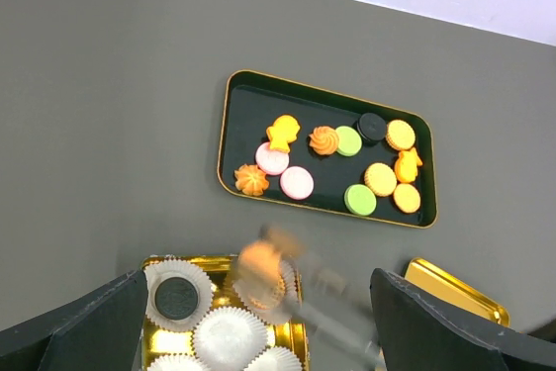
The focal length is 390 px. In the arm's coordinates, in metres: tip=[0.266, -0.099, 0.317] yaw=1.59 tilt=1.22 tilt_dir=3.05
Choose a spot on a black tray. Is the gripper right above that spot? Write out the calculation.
Black tray: pixel (257, 97)
Going straight down, the gripper lands at: (182, 331)
Error right in the picture ≈ 0.083 m
Error up in the picture ≈ 0.315 m
Picture right, in the arm's axes = (cos(yaw), sin(yaw)) = (cos(1.59), sin(1.59)) = (-0.019, 1.000)
Picture up, in the arm's axes = (-sin(yaw), cos(yaw)) = (-1.000, -0.019)
Move = error right · picture right + error up · picture up = 0.083 · (-0.019, 1.000) + 0.315 · (-1.000, -0.019) = (-0.317, 0.077) m
Goal = tip + move = (0.266, -0.099) + (-0.317, 0.077) = (-0.051, -0.022) m
Distance to move = √((-0.317)² + 0.077²) = 0.326 m
Lined up (within 0.02 m)? 0.326 ≥ 0.02, so no
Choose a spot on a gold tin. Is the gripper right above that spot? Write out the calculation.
Gold tin: pixel (158, 341)
Going straight down, the gripper lands at: (182, 331)
Error right in the picture ≈ -0.023 m
Error up in the picture ≈ -0.011 m
Picture right, in the arm's axes = (cos(yaw), sin(yaw)) = (cos(1.59), sin(1.59)) = (-0.019, 1.000)
Picture up, in the arm's axes = (-sin(yaw), cos(yaw)) = (-1.000, -0.019)
Move = error right · picture right + error up · picture up = -0.023 · (-0.019, 1.000) + (-0.011) · (-1.000, -0.019) = (0.011, -0.023) m
Goal = tip + move = (0.266, -0.099) + (0.011, -0.023) = (0.277, -0.122) m
Distance to move = √(0.011² + (-0.023)²) = 0.025 m
Lined up (within 0.02 m)? 0.025 ≥ 0.02, so no
